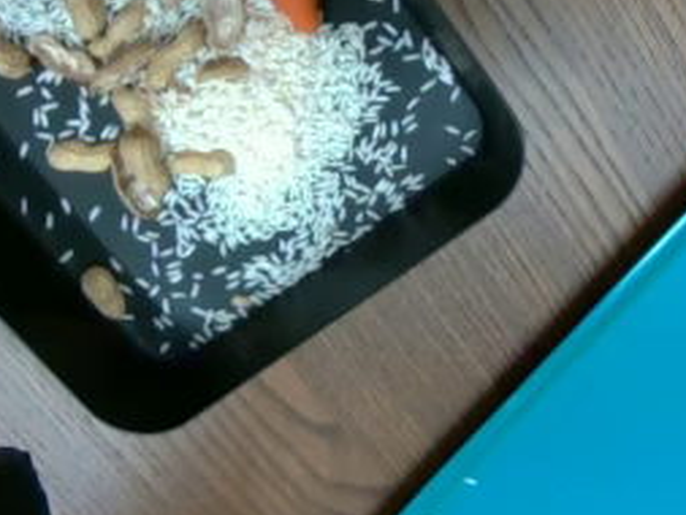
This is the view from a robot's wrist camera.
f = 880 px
Question: So how far away from us is the black tray located at (277, 334) in this picture? [centimeters] A rough figure will do.
Answer: 36cm.

Question: Estimate how far the black tray located at (277, 334) lies from the spot at (55, 199) in the physical scene. [centimeters] A rough figure will do.
Answer: 10cm.

Question: is the spot at (269, 150) behind the spot at (237, 464) depth-wise
Answer: No.

Question: I'm wondering how far the spot at (25, 489) is from the spot at (321, 399). [centimeters] A rough figure will do.
Answer: 28cm.

Question: Is the spot at (207, 386) or the spot at (25, 489) the nearer one?
Answer: The spot at (25, 489).

Question: Estimate the distance from the camera to the spot at (55, 199). [centimeters] A rough figure will do.
Answer: 35cm.

Question: How far is the spot at (269, 150) to the spot at (237, 464)? [centimeters] A rough figure will do.
Answer: 14cm.

Question: Depth reading at the spot at (321, 399)? [centimeters] A rough figure will do.
Answer: 38cm.

